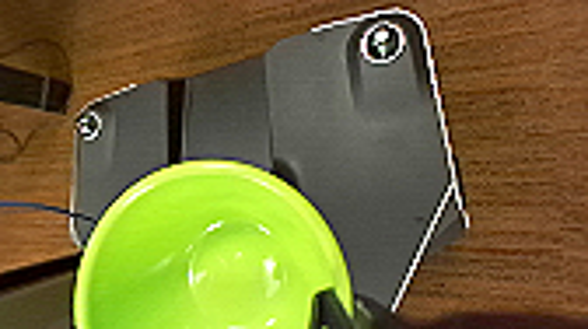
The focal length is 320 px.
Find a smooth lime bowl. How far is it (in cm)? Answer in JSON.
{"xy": [211, 253], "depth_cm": 16.7}
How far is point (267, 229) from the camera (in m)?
0.167
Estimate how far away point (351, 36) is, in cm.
43.9
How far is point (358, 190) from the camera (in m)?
0.409
